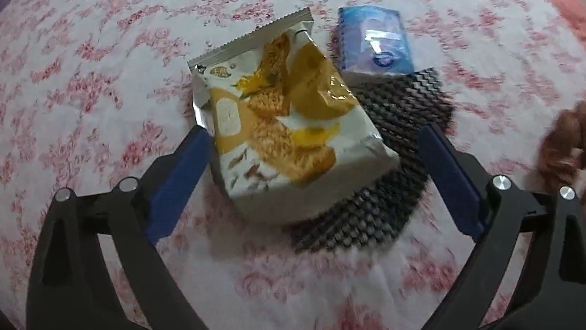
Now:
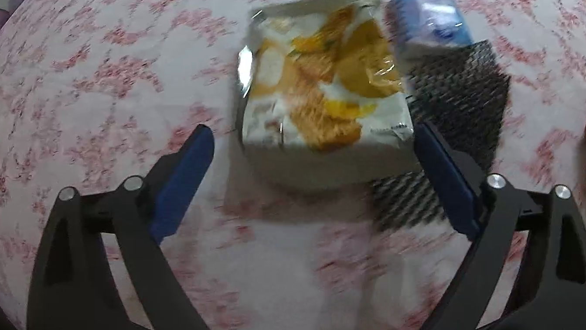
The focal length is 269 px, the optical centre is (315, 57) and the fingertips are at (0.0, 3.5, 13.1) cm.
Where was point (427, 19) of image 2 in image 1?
[367, 47]
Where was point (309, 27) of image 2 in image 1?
[249, 66]
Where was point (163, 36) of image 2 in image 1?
[126, 53]
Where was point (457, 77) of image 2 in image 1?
[393, 107]
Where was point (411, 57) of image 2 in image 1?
[349, 85]
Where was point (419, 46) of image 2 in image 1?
[356, 74]
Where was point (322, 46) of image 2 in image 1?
[267, 82]
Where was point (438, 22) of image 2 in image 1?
[379, 49]
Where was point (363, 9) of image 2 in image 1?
[299, 34]
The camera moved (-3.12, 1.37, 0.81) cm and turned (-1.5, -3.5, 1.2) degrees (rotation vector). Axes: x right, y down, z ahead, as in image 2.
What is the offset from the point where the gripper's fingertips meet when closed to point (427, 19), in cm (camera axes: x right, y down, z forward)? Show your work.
Match in image 1: (367, 47)
Lens distortion: too large to triangulate
Depth by eye ≈ 18.0 cm
Right of the camera ≈ 8.0 cm
Down from the camera ≈ -2.7 cm
Offset = (right, down, depth) - fingertips = (8.0, -2.7, 18.0) - (0.0, 3.5, 13.1) = (8.0, -6.2, 4.9) cm
If I closed now, would that point be between the fingertips? no
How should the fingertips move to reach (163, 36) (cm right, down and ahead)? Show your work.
Match in image 1: (126, 53)
Lens distortion: too large to triangulate
Depth by eye ≈ 21.1 cm
Right of the camera ≈ -13.5 cm
Down from the camera ≈ -1.9 cm
Offset = (right, down, depth) - fingertips = (-13.5, -1.9, 21.1) - (0.0, 3.5, 13.1) = (-13.5, -5.4, 8.0) cm
If I closed now, would that point be between the fingertips? no
